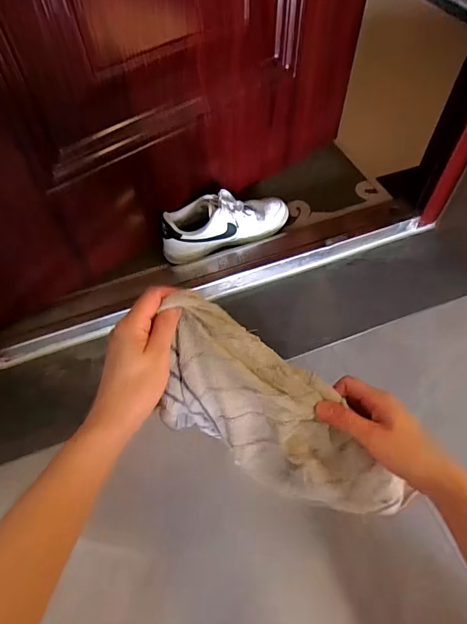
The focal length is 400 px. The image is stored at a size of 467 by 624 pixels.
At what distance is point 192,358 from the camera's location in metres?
0.38

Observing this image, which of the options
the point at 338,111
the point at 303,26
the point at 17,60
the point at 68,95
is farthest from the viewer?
the point at 338,111

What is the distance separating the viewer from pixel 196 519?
1.940 ft

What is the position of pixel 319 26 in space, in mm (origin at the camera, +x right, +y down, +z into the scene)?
(158, -524, 727)

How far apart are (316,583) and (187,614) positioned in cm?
18.4

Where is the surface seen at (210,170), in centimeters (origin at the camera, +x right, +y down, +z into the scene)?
(-4.5, -27.6, 77.2)

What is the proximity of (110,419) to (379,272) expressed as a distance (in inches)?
28.47

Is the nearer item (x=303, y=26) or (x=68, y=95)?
(x=68, y=95)

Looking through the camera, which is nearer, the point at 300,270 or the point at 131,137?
the point at 131,137

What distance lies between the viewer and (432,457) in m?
0.34

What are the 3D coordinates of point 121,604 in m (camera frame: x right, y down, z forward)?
(-0.153, 0.399, 0.542)

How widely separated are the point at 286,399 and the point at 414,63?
6.984ft

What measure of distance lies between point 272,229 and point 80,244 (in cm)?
38.0

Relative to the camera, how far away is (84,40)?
1.623 feet

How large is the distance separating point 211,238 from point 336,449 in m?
0.49

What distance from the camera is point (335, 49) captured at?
30.97 inches

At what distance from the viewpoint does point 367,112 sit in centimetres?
220.0

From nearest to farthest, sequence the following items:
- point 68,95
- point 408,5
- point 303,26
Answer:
point 68,95, point 303,26, point 408,5

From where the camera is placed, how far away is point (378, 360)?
700mm

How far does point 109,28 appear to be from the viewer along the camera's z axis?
1.651 feet

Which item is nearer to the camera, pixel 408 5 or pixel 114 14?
pixel 114 14

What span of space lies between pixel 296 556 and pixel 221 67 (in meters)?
0.76

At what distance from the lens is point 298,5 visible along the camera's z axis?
2.205 feet
